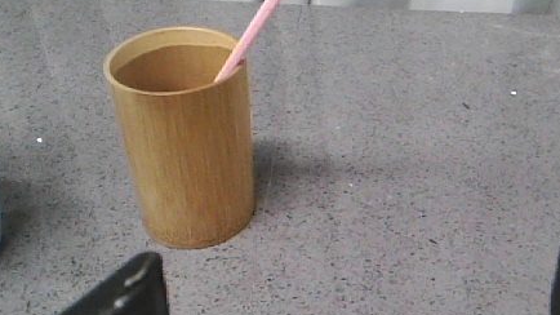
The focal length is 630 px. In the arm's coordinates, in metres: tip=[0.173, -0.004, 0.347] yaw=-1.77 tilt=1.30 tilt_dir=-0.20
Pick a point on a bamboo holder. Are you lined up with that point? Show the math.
Bamboo holder: at (183, 121)
Going straight down, the gripper lands: below the picture
Gap right in the picture ≈ -0.105 m
Gap up in the picture ≈ 0.217 m
Picture right, in the arm's axes = (cos(yaw), sin(yaw)) = (cos(-1.77), sin(-1.77)) = (-0.198, -0.980)
Picture up, in the arm's axes = (-sin(yaw), cos(yaw)) = (0.980, -0.198)
Move = gap right × picture right + gap up × picture up = -0.105 × (-0.198, -0.980) + 0.217 × (0.980, -0.198) = (0.233, 0.060) m
Target = tip + move = (0.173, -0.004) + (0.233, 0.060) = (0.406, 0.056) m
Distance to move = √(0.233² + 0.060²) = 0.241 m
Lined up (within 0.02 m)? 0.241 ≥ 0.02, so no
